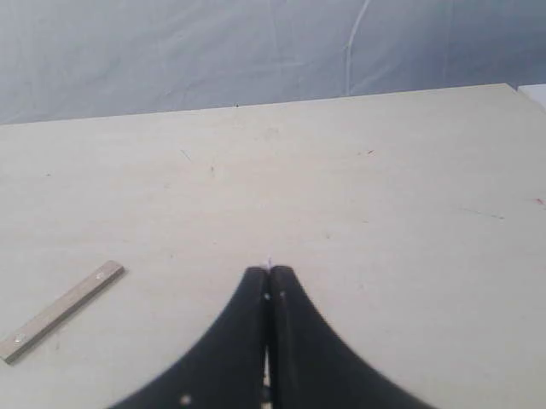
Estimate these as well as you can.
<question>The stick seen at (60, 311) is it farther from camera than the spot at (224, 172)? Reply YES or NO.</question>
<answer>NO</answer>
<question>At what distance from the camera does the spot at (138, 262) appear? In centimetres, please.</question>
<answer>39.6 centimetres</answer>
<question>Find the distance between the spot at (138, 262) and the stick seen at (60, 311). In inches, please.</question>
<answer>2.9 inches</answer>
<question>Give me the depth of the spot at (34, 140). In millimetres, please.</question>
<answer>633 millimetres</answer>
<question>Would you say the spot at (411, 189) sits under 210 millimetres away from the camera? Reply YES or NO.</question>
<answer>NO</answer>
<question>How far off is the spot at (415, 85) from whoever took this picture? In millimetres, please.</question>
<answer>796 millimetres</answer>
